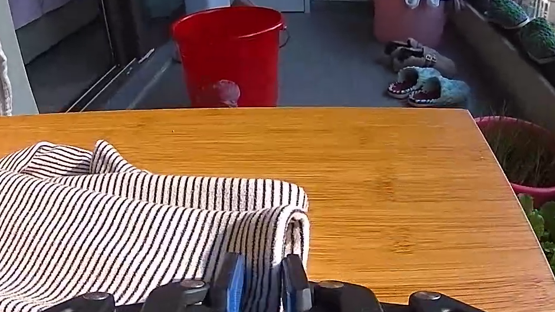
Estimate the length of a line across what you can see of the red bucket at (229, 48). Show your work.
Real size ~ 28.2 cm
Edge pixels: (181, 57), (278, 56)
Size in pixels = sqrt((278 - 181)**2 + (57 - 56)**2) = 97 px
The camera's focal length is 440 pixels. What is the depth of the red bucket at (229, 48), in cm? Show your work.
Distance = focal length * real size / size in pixels = 440 * 28.2 / 97 = 127.9 cm
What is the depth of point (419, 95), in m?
1.437
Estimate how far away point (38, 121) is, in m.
0.362
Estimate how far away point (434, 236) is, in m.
0.223
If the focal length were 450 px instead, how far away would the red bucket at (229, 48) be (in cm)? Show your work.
Distance = focal length * real size / size in pixels = 450 * 28.2 / 97 = 130.8 cm
